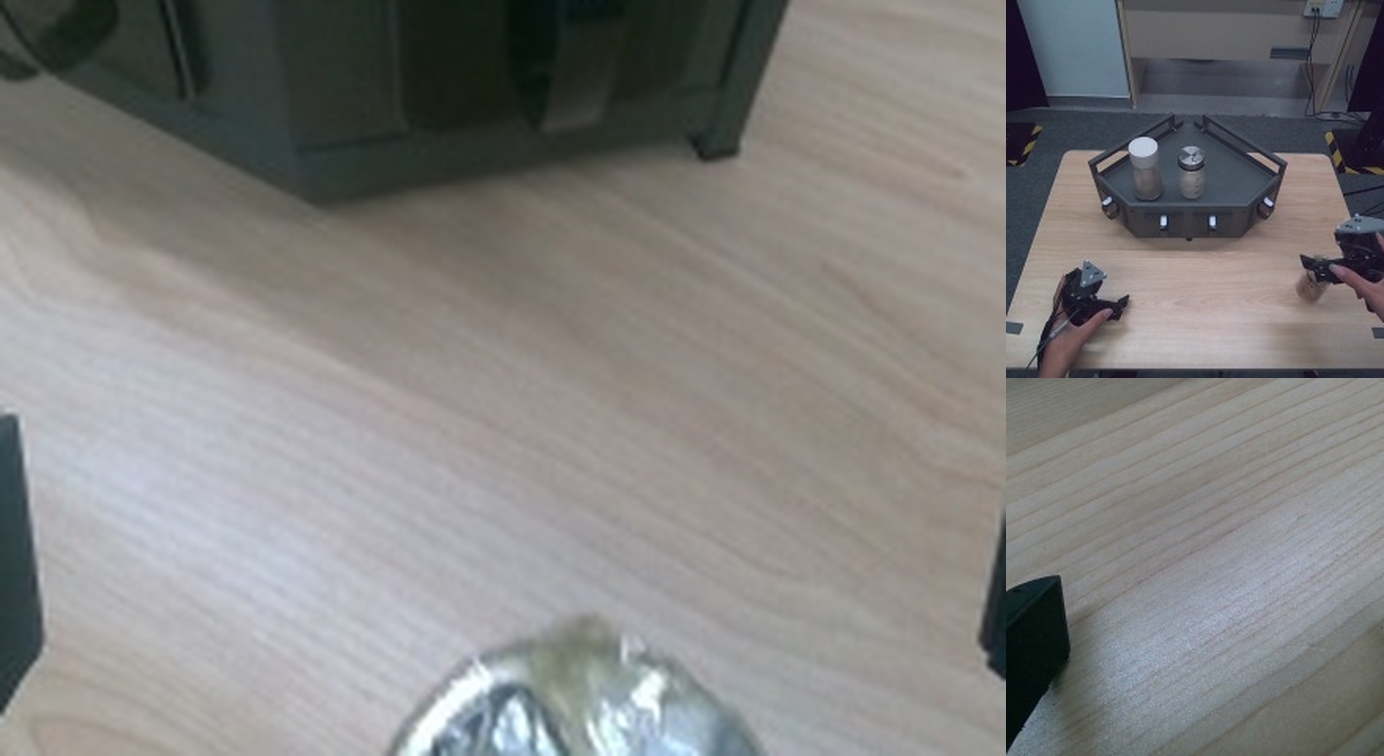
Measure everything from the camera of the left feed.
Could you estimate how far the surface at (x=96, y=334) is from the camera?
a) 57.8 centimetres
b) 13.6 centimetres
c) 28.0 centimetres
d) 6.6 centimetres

c

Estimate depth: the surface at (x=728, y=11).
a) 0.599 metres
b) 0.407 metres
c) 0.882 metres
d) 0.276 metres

d

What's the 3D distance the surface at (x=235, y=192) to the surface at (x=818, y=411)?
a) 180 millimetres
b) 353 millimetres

a

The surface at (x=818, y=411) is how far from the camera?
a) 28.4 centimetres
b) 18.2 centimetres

a

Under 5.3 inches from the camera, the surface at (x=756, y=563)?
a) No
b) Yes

a

